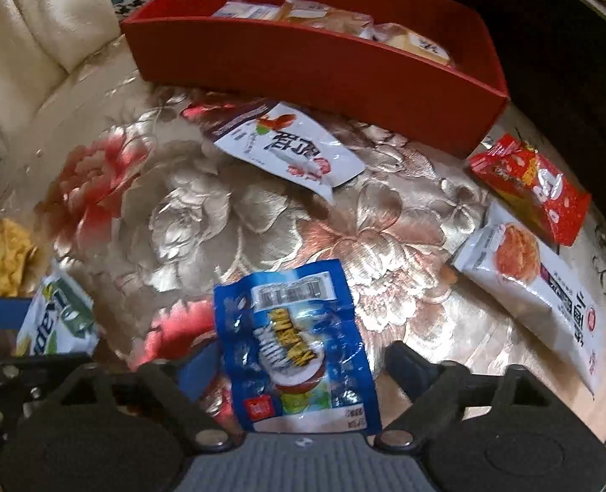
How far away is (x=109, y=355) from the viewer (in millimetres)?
150

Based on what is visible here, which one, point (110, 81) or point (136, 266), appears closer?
point (136, 266)

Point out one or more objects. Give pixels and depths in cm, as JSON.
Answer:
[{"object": "red packet", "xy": [532, 185], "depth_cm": 18.2}, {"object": "red box", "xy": [322, 71], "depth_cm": 18.6}, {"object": "blue packet", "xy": [296, 350], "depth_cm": 13.6}, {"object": "white pouch", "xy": [288, 147], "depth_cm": 18.1}, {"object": "long white packet", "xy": [532, 290], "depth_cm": 13.8}]

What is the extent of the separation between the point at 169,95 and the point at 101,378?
236 millimetres

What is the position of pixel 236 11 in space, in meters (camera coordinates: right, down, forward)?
(-0.067, -0.241, 0.250)

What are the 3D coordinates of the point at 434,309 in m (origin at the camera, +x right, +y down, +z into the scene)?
(0.073, 0.034, 0.162)

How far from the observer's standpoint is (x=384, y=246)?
177 millimetres

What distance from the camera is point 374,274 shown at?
169 mm

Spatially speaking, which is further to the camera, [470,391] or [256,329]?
[256,329]

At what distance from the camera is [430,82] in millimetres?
165

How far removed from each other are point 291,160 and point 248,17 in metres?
0.194

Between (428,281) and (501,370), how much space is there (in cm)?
7.1

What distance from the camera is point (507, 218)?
17.2cm

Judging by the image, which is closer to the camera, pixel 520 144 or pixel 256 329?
pixel 256 329

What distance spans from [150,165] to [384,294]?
177 millimetres

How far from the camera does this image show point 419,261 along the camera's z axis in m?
0.174

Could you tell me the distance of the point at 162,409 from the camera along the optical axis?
0.211ft

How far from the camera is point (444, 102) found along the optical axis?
0.575 ft
